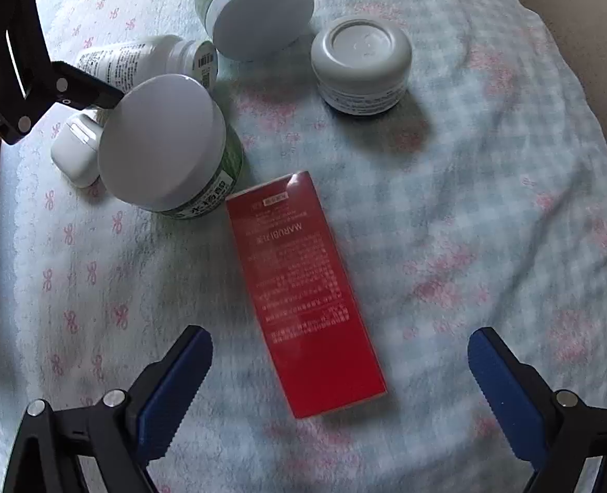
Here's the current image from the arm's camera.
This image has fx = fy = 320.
(1) distance camera pixel [564, 276]
Answer in a sentence.
Solution: It's roughly 16.0 cm from the lens.
(2) Is it the case that the red box at [301, 292] is closer to the camera than the bedspread at [467, 224]?
Solution: yes
(3) Length of the straight line joining the bottle at [140, 61] and the bedspread at [467, 224]? Tell me briefly.
Solution: Best guess: 21.6 cm.
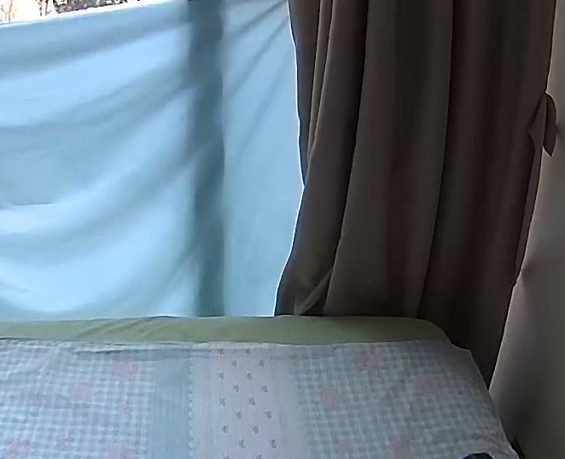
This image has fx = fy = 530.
(4) distance camera the curtains at [403, 26]
Answer in a sentence.
Solution: It's roughly 82.5 cm from the lens.
(5) Is it the case that pixel [140, 368] is closer to the camera than pixel [90, 173]?
Solution: yes
(6) Length of the straight line joining the curtains at [403, 26] and pixel [402, 2]? Tell me briefly.
Solution: Best guess: 4.1 cm.
